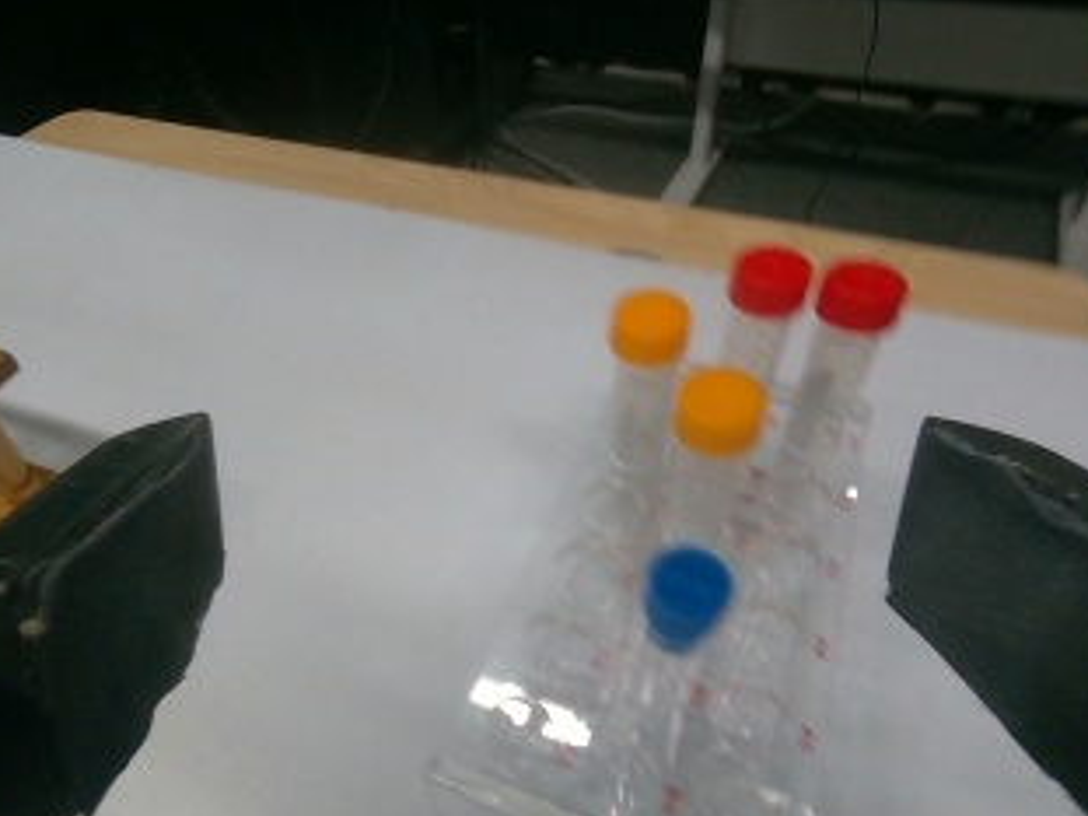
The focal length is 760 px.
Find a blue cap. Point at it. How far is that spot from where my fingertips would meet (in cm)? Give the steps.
Where the fingertips would meet: at (538, 453), depth ≈ 11.2 cm
Blue cap: at (687, 593), depth ≈ 14.6 cm
Forward = object depth − fingertip depth = 14.6 − 11.2 = 3.4 cm
Right of the fingertips ≈ 3.1 cm
Down from the fingertips ≈ 2.9 cm
Distance = √(forward² + right² + down²) = √(3.4² + 3.1² + 2.9²) = 5.4 cm
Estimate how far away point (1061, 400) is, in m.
0.330
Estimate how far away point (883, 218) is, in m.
1.532
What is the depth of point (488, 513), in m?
0.307
